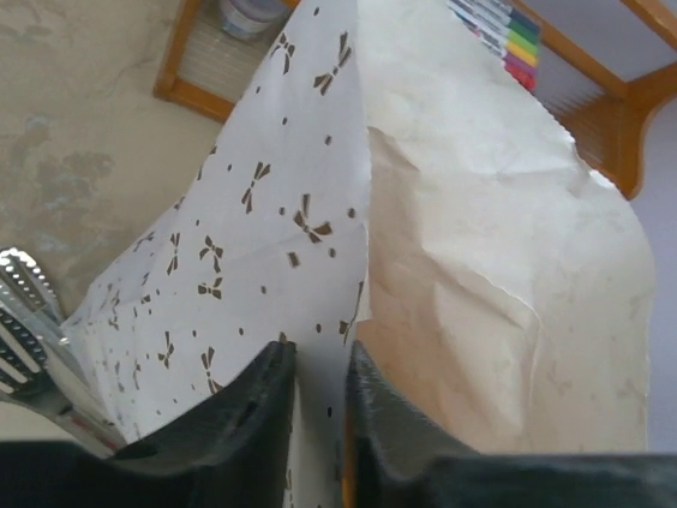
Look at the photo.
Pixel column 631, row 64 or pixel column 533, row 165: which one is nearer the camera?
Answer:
pixel column 533, row 165
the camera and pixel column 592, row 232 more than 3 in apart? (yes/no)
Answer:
Yes
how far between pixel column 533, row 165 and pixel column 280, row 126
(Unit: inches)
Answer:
3.3
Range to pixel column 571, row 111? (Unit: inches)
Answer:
23.7
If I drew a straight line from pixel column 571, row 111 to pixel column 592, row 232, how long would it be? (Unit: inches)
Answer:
19.3
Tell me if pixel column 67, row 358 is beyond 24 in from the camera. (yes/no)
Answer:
No
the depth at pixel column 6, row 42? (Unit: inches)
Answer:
16.5
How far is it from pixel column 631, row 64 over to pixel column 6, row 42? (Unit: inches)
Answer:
24.9
